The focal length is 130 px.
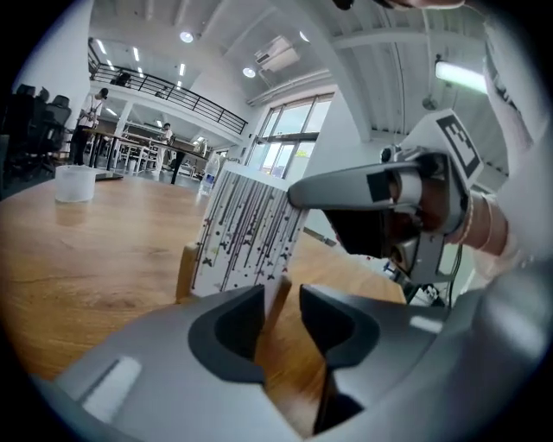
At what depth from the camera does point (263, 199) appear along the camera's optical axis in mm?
113

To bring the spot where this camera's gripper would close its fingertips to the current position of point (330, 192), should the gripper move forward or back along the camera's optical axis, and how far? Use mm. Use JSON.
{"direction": "back", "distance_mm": 21}

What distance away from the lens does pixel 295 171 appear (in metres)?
3.648

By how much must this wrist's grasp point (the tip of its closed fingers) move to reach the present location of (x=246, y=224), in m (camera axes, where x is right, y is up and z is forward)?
(-0.036, 0.050, 0.002)

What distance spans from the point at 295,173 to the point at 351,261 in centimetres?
352.4

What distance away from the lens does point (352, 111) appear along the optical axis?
1593mm

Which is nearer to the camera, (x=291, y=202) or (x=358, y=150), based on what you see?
(x=291, y=202)

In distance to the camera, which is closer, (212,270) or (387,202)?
(387,202)

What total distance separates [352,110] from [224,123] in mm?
5273

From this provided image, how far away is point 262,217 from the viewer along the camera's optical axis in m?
0.113

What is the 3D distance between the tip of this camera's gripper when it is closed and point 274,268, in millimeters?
18

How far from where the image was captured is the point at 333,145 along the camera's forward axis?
2620 millimetres

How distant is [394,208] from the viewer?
7.8 centimetres

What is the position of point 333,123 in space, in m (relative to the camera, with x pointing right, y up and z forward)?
(1.328, 2.378, 2.639)

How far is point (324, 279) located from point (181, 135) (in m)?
7.798

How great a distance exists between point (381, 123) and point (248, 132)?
16.257ft

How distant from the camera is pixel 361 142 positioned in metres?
2.218

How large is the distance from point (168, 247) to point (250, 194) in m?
0.167

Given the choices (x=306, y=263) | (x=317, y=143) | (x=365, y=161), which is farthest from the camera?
(x=317, y=143)

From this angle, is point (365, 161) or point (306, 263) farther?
point (365, 161)

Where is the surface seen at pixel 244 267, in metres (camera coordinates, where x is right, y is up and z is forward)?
(-0.031, -0.042, 0.112)

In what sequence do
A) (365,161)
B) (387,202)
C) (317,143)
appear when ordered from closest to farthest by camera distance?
(387,202) < (365,161) < (317,143)

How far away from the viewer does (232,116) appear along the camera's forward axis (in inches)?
182.90

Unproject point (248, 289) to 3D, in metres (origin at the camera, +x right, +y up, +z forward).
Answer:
(-0.023, -0.053, 0.092)

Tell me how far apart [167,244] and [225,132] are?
6.350 meters

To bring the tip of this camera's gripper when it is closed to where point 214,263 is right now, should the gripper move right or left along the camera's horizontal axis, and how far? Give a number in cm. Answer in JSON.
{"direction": "left", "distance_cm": 6.6}

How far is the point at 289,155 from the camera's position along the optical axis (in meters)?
3.779
